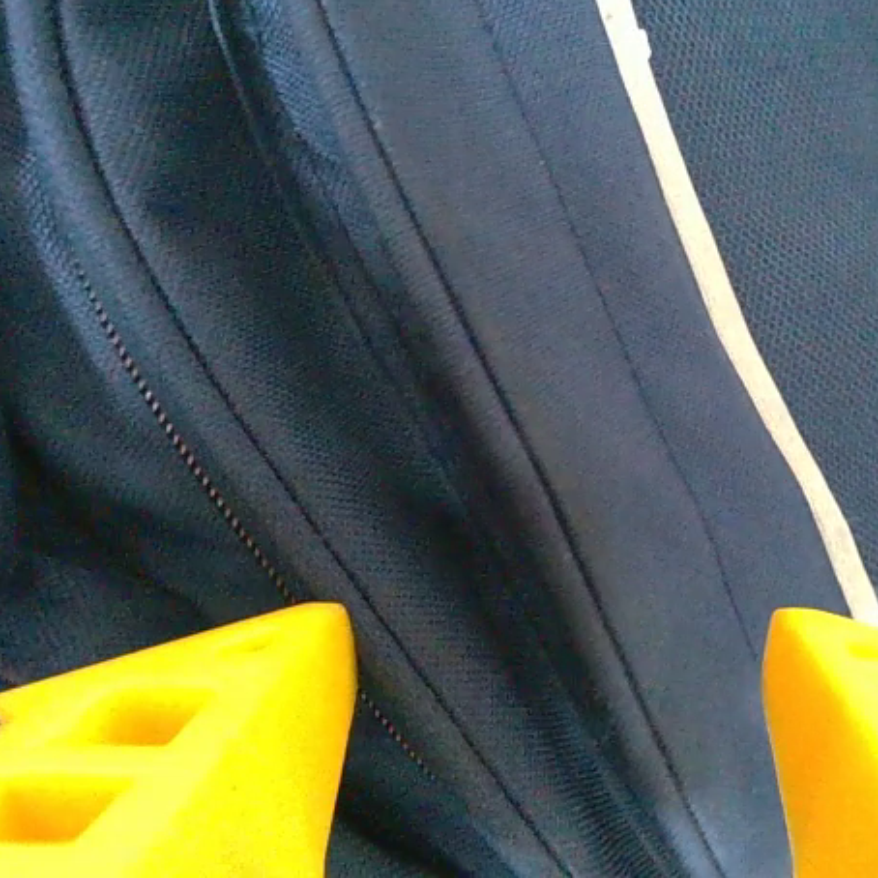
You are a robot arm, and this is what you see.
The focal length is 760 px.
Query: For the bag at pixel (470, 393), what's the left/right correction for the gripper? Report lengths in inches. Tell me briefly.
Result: Best guess: 0.5 inches left.
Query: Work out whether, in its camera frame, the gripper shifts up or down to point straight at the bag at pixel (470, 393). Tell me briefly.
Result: Up from the camera's view.
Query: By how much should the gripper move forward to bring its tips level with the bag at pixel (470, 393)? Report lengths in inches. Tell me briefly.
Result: 0.7 inches.
